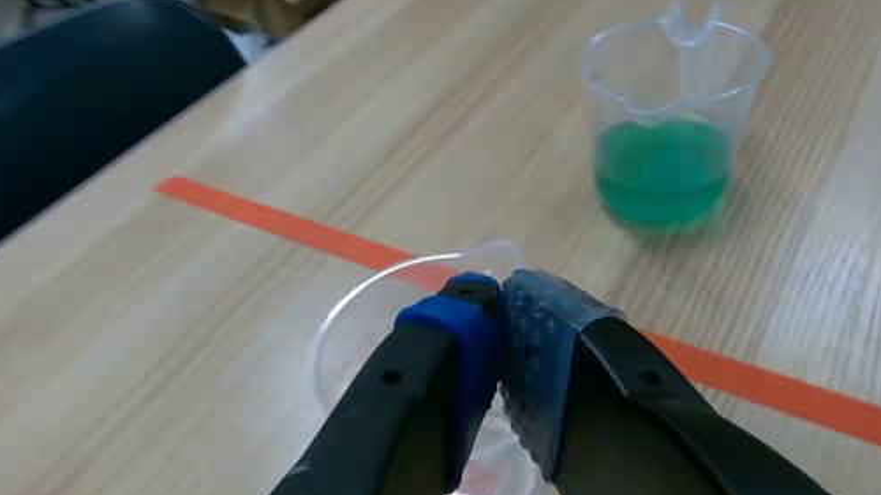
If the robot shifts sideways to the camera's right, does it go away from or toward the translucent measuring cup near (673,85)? Toward
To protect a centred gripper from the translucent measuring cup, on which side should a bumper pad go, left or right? Right
